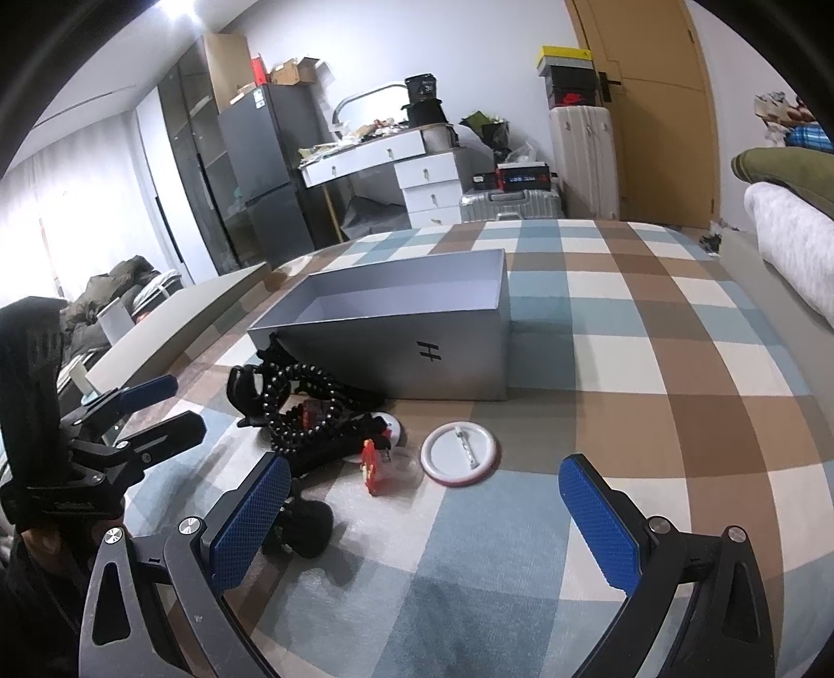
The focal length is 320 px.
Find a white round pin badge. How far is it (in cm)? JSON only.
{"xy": [458, 454], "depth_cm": 16.6}
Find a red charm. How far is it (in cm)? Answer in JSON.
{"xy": [372, 464], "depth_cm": 15.5}
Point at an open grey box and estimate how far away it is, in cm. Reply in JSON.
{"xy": [396, 334], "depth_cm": 18.0}
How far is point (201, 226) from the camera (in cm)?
212.9
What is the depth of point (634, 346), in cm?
20.2
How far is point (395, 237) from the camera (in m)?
0.57
